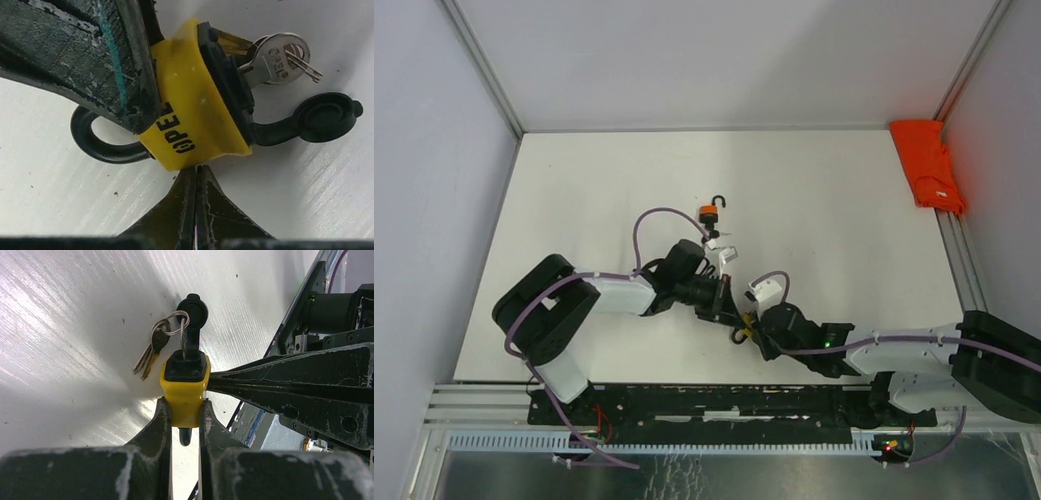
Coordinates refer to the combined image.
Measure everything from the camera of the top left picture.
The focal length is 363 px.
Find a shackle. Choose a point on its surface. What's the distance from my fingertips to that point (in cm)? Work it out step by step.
Where the fingertips would meet: at (195, 172), depth ≈ 15.0 cm
Shackle: at (96, 140), depth ≈ 14.3 cm
Ahead = object depth - fingertip depth = 14.3 - 15.0 = -0.7 cm
Right of the fingertips ≈ -3.9 cm
Down from the fingertips ≈ -1.3 cm
Straight-line distance = √(ahead² + right² + down²) = √((-0.7)² + (-3.9)² + (-1.3)²) = 4.2 cm
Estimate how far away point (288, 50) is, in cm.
13.8
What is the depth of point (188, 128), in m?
0.121
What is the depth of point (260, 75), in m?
0.139
